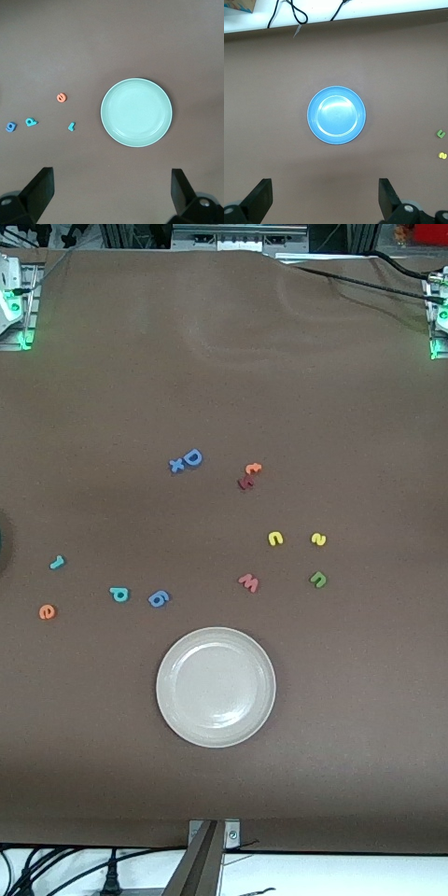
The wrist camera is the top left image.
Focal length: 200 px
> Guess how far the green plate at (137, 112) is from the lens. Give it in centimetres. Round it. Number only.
58
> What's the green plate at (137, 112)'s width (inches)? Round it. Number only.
8
